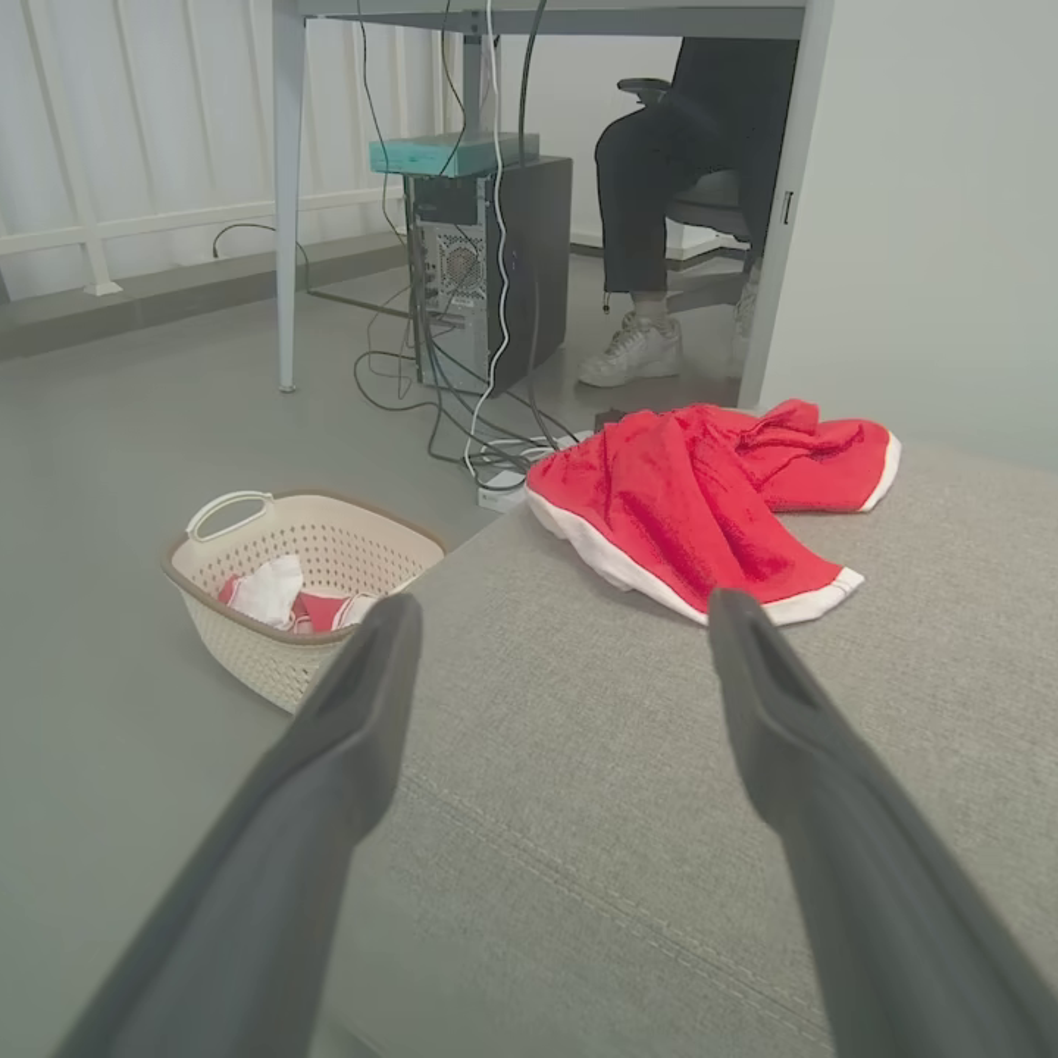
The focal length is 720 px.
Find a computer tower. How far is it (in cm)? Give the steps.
Location: (456, 215)
Edge pixels: (489, 174), (497, 390)
Size in the image = sqrt((497 - 489)^2 + (390 - 174)^2) = 216 px
Actual size: about 45.2 cm
Depth = focal length * actual size / size in the image = 720 * 45.2 / 216 = 150.7 cm
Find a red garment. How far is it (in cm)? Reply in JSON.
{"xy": [659, 497], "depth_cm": 40.9}
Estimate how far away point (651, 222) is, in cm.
163.0
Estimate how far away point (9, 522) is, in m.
1.193
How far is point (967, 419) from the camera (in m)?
0.848
